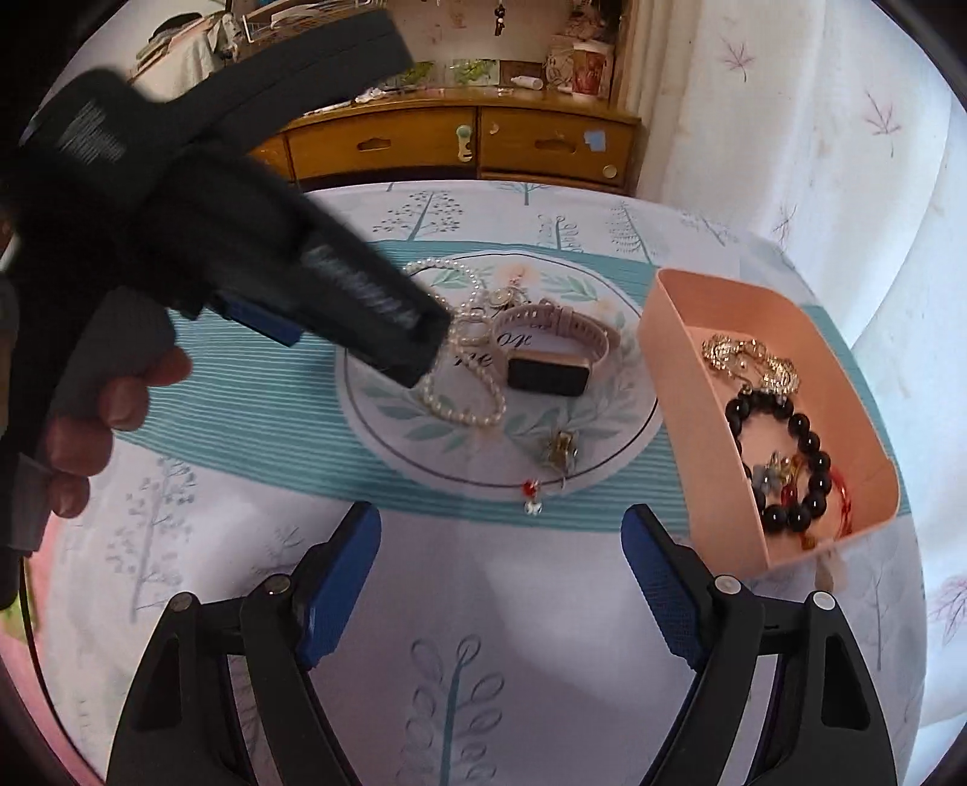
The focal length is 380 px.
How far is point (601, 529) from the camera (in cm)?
15.6
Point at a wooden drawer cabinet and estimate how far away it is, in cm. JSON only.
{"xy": [459, 144], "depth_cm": 71.7}
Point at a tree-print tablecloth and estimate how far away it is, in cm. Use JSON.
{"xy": [483, 634], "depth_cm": 13.0}
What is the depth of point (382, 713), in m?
0.107
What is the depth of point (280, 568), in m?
0.139
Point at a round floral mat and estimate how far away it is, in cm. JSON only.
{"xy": [611, 441], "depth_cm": 18.2}
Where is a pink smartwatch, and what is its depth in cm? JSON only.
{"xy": [547, 362], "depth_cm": 18.0}
